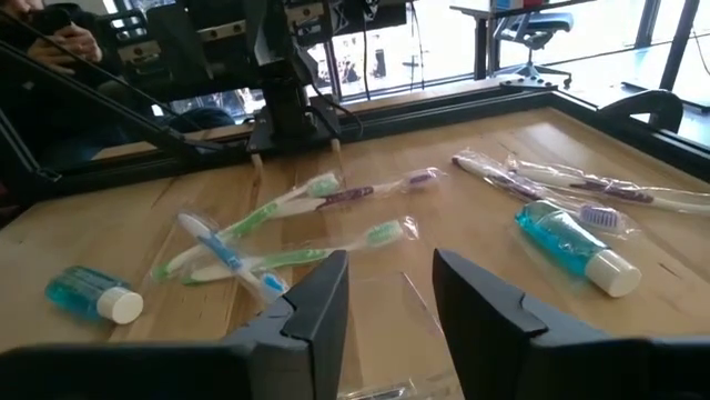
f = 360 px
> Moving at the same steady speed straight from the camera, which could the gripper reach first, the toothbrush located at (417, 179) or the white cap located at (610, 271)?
the white cap
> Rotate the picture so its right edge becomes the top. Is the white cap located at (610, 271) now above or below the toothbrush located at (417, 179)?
above
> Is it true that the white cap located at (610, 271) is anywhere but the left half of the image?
yes
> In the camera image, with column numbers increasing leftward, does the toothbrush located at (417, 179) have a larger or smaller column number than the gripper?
smaller
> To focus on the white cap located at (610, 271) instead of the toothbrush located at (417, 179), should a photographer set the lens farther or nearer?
nearer
